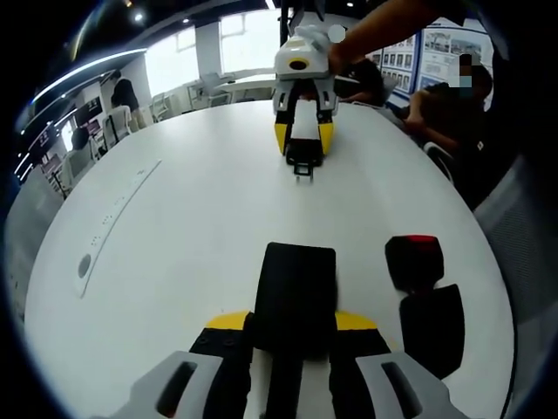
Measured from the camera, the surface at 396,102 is 160.7 cm away.
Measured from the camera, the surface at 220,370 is 4.9 cm away.
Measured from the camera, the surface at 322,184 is 23.0 cm away.
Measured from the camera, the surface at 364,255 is 16.2 cm away.
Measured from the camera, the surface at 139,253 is 16.4 cm away.
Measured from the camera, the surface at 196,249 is 17.0 cm away.
